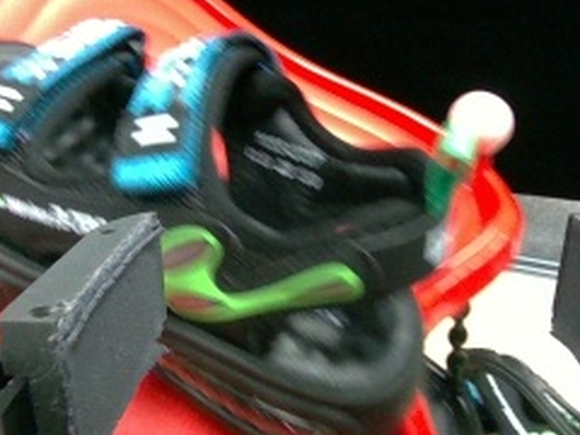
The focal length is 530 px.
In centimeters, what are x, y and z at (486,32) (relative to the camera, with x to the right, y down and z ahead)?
(50.8, -47.7, 131.7)

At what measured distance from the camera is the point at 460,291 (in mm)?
232

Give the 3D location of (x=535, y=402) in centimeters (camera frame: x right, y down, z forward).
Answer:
(20.6, 15.5, 43.2)

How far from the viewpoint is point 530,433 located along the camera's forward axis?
42.0 cm

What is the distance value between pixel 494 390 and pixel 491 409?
1.6 centimetres

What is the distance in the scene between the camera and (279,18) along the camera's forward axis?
150.9 cm

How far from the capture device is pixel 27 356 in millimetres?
67

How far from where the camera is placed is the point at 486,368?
462 millimetres

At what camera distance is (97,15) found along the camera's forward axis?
0.29m

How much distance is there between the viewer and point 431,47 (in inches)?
54.94

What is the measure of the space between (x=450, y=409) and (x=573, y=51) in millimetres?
1149

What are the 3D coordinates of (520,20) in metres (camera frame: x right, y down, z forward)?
(0.576, -0.492, 1.269)

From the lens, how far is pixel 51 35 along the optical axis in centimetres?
27.3

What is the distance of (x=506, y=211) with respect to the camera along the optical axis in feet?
0.86

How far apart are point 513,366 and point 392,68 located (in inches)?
45.99

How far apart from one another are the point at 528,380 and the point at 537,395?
1.4cm
